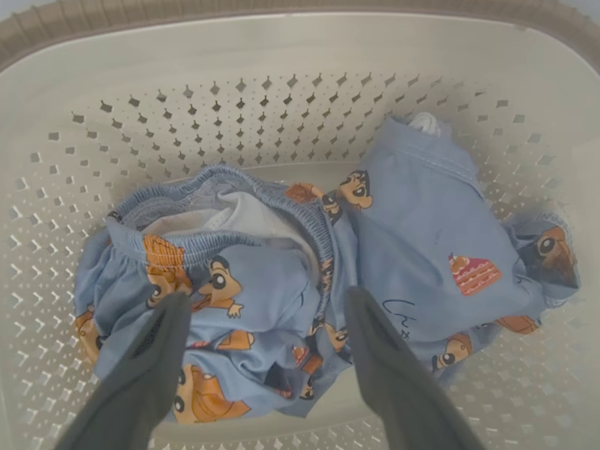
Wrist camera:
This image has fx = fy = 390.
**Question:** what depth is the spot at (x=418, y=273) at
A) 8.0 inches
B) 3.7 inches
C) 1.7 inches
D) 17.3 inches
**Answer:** A

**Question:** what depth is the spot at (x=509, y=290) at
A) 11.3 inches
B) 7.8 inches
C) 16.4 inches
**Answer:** B

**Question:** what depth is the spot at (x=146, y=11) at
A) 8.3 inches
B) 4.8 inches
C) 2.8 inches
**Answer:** B

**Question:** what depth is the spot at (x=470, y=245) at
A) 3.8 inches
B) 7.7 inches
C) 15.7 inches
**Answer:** B

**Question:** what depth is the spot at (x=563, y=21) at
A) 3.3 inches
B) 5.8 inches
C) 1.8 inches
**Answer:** B

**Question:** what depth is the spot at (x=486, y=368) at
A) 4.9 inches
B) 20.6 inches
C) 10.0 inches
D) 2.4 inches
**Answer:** C

